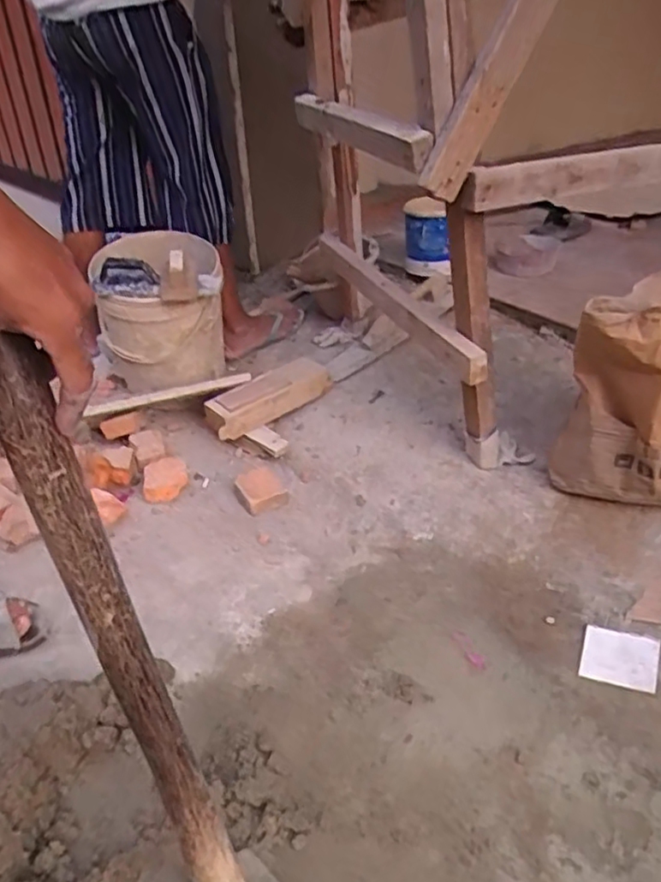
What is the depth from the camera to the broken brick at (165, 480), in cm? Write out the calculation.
Edges: (165, 456), (165, 502)
True span across the view ≈ 10.1 cm
Apparent span = 502 - 456 = 46 px
Focal length ≈ 660 px
Depth = focal length · true span / apparent span = 660 · 10.1 / 46 = 144.9 cm
